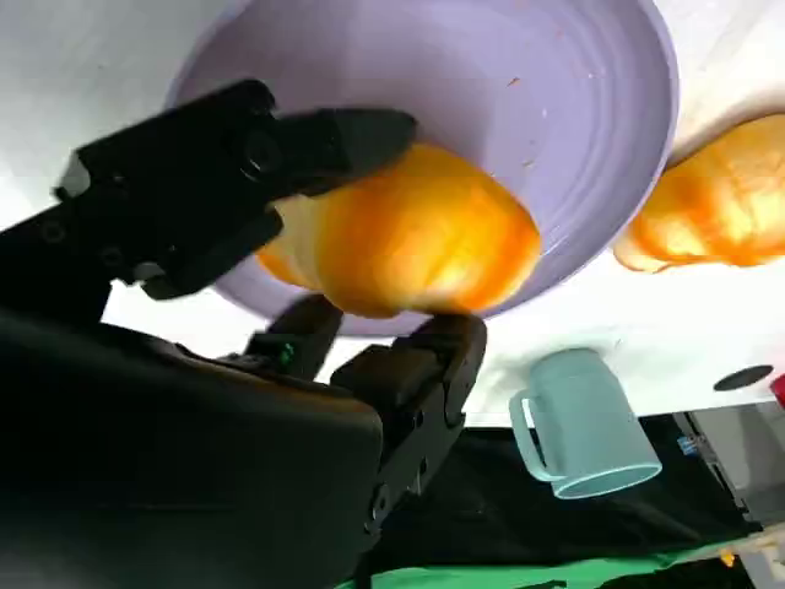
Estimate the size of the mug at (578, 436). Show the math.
Actual size: about 11.2 cm
Endpoints: (540, 359), (607, 493)
Size in pixels = sqrt((607 - 540)^2 + (493 - 359)^2) = 150 px
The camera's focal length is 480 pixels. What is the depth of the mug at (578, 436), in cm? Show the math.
Distance = focal length * actual size / size in pixels = 480 * 11.2 / 150 = 35.8 cm
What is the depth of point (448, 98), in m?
0.179
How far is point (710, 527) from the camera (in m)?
0.867
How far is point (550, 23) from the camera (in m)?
0.157
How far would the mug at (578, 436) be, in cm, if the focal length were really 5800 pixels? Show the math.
Distance = focal length * actual size / size in pixels = 5800 * 11.2 / 150 = 433.1 cm
